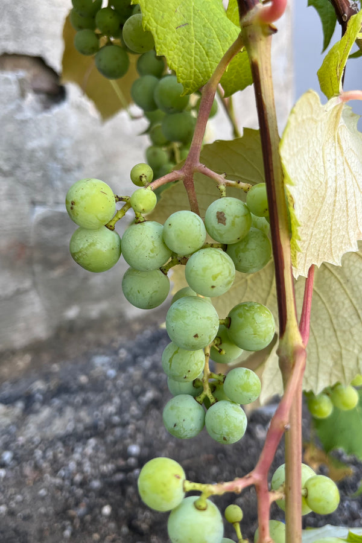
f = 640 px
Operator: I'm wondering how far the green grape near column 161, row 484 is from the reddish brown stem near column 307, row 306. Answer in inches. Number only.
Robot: 3.0
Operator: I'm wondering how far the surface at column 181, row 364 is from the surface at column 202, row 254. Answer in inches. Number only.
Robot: 1.6
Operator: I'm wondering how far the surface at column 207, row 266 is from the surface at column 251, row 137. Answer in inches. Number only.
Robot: 3.8
